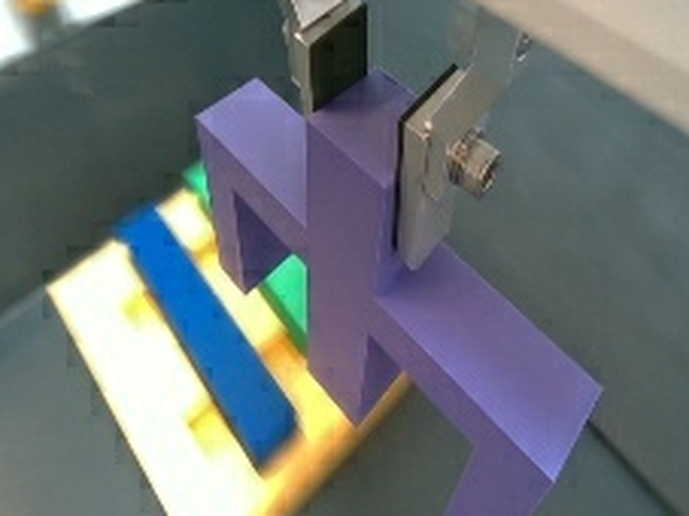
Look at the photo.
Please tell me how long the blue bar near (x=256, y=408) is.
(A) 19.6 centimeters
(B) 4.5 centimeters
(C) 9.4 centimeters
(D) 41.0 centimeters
(A) 19.6 centimeters
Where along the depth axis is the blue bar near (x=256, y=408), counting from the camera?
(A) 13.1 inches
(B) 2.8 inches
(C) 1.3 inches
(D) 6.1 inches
(A) 13.1 inches
